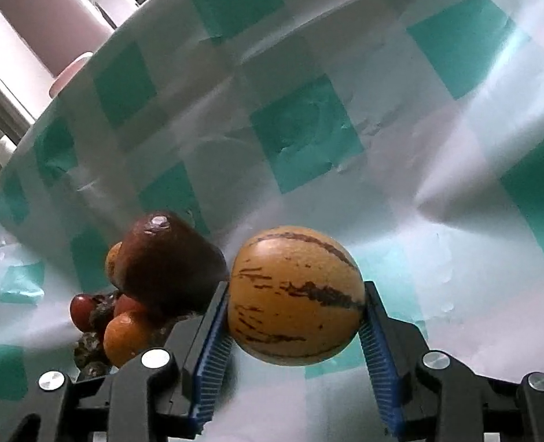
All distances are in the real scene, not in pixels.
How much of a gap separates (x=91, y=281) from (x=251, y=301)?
25.9 cm

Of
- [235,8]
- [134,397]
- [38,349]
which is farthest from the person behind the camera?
[38,349]

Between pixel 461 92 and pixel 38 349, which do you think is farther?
pixel 38 349

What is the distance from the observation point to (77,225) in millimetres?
297

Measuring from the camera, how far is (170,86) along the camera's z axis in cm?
24.0

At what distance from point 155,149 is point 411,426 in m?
0.244

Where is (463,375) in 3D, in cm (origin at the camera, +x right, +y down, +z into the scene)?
(4.3, 3.6, 6.7)

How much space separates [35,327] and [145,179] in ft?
0.605

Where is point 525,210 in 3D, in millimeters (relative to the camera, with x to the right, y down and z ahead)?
(105, -3, 121)

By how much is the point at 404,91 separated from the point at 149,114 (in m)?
0.183

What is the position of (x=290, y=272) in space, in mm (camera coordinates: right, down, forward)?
(5, 14, 98)

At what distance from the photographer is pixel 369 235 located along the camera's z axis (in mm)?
176

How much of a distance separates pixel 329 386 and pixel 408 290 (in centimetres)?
5.3

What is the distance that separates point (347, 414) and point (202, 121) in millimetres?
198

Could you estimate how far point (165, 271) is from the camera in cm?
18.4

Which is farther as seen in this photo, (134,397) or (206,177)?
(206,177)

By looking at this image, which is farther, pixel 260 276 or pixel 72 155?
pixel 72 155

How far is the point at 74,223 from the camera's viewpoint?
0.298m

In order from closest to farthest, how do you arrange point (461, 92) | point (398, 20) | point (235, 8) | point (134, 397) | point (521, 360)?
1. point (134, 397)
2. point (521, 360)
3. point (461, 92)
4. point (398, 20)
5. point (235, 8)

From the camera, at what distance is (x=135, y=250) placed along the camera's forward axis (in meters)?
0.185

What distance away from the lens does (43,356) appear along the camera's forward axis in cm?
25.5

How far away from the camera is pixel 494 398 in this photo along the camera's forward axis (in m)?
0.064

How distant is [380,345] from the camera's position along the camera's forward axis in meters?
0.086
